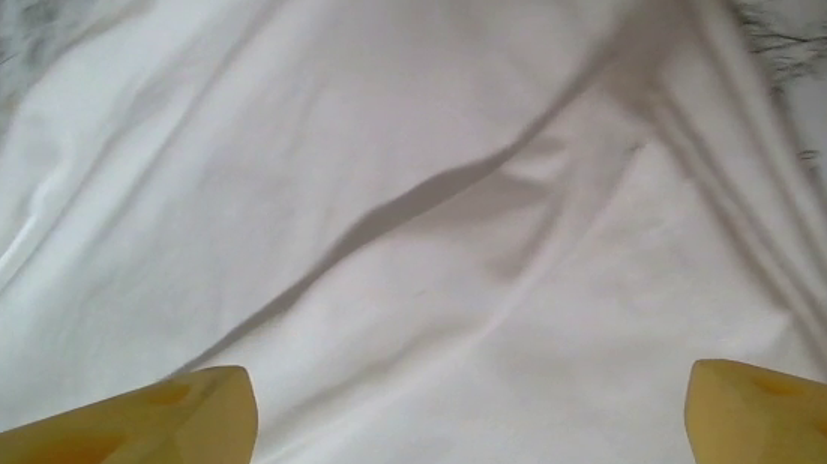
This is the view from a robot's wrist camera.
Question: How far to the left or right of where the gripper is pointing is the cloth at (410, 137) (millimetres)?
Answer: Left: 18 mm

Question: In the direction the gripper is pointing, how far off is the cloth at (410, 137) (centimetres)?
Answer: About 11.7 cm

